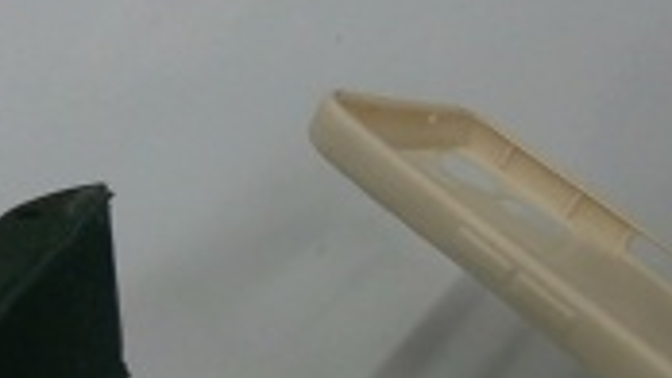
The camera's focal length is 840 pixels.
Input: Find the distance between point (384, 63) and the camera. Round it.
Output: It's 36 centimetres away.
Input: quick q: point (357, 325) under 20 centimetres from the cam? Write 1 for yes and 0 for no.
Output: 0
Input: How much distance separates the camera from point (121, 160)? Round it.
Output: Approximately 31 centimetres.
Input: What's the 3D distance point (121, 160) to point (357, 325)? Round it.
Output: They're about 11 centimetres apart.
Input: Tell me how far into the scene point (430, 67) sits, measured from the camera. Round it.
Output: 35 centimetres.
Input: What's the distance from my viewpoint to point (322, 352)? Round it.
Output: Depth: 26 centimetres.
